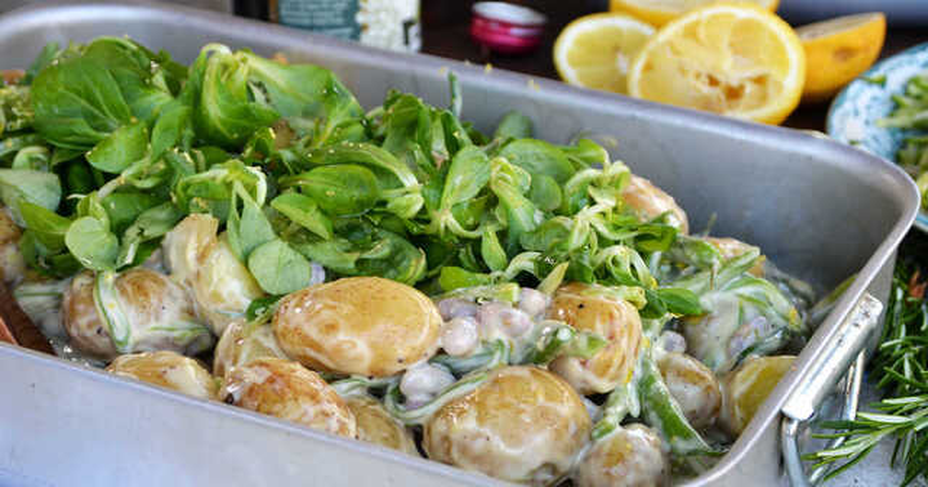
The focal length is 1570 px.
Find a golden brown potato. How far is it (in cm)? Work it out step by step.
Pixel: (358, 326)
Opposite edges: (274, 325), (440, 328)
Apparent span = sqrt((440 - 274)^2 + (328 - 325)^2) = 166 px
True span ≈ 5.4 cm
Depth = focal length * true span / apparent span = 1570 * 5.4 / 166 = 51.1 cm
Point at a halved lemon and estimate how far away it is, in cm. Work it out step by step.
Pixel: (599, 50)
Opposite edges: (557, 71), (650, 26)
Apparent span = sqrt((650 - 557)^2 + (71 - 26)^2) = 103 px
True span ≈ 5.2 cm
Depth = focal length * true span / apparent span = 1570 * 5.2 / 103 = 79.3 cm
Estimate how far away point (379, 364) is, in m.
0.508
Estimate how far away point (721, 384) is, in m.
0.557
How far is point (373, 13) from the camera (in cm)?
78.1
